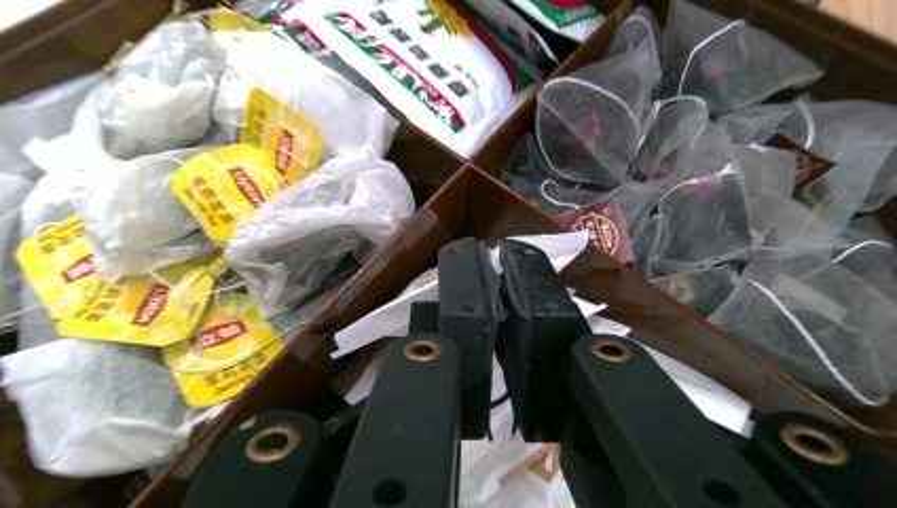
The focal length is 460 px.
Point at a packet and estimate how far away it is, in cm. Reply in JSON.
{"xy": [216, 360], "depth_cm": 12.4}
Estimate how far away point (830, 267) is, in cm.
13.1
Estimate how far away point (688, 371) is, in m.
0.130
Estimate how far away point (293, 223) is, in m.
0.116
